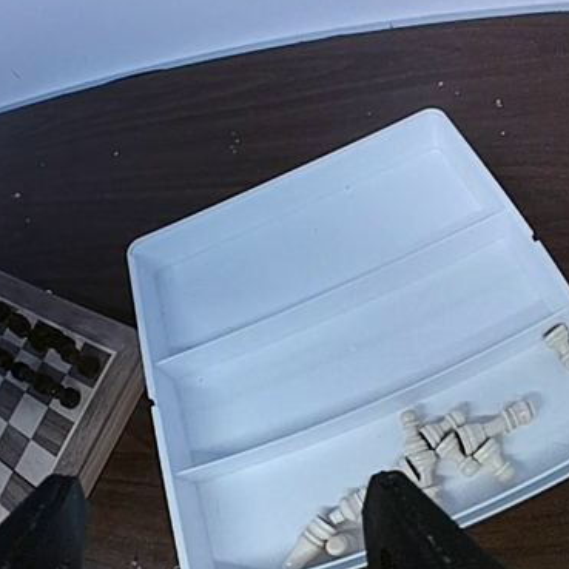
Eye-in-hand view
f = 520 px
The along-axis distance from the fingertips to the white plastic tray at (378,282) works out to 231 mm.
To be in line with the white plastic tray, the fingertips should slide 106 mm to the right.
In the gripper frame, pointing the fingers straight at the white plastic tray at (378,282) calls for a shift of 106 mm to the right and 84 mm down.
